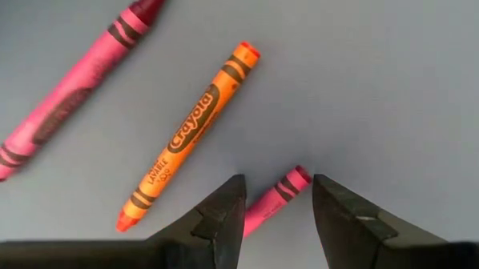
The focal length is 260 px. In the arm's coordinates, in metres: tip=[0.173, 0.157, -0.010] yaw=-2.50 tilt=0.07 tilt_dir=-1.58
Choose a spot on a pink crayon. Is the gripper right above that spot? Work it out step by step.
Pink crayon: pixel (294, 182)
Where the gripper would land: (280, 187)
Error right in the image ≈ 0.003 m
Error up in the image ≈ 0.006 m
Image right, in the arm's axes = (cos(yaw), sin(yaw)) = (cos(-2.50), sin(-2.50)) = (-0.801, -0.598)
Image up, in the arm's axes = (-sin(yaw), cos(yaw)) = (0.598, -0.801)
Move = error right × image right + error up × image up = 0.003 × (-0.801, -0.598) + 0.006 × (0.598, -0.801) = (0.001, -0.007) m
Goal = tip + move = (0.173, 0.157) + (0.001, -0.007) = (0.174, 0.150) m
Length of the move = √(0.001² + (-0.007)²) = 0.007 m
Lined up (within 0.02 m)? 0.007 < 0.02, so yes
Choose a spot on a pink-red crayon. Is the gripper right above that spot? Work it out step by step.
Pink-red crayon: pixel (110, 47)
Where the gripper would land: (280, 187)
Error right in the image ≈ -0.058 m
Error up in the image ≈ 0.054 m
Image right, in the arm's axes = (cos(yaw), sin(yaw)) = (cos(-2.50), sin(-2.50)) = (-0.801, -0.598)
Image up, in the arm's axes = (-sin(yaw), cos(yaw)) = (0.598, -0.801)
Move = error right × image right + error up × image up = -0.058 × (-0.801, -0.598) + 0.054 × (0.598, -0.801) = (0.079, -0.009) m
Goal = tip + move = (0.173, 0.157) + (0.079, -0.009) = (0.252, 0.148) m
Length of the move = √(0.079² + (-0.009)²) = 0.080 m
Lined up (within 0.02 m)? 0.080 ≥ 0.02, so no
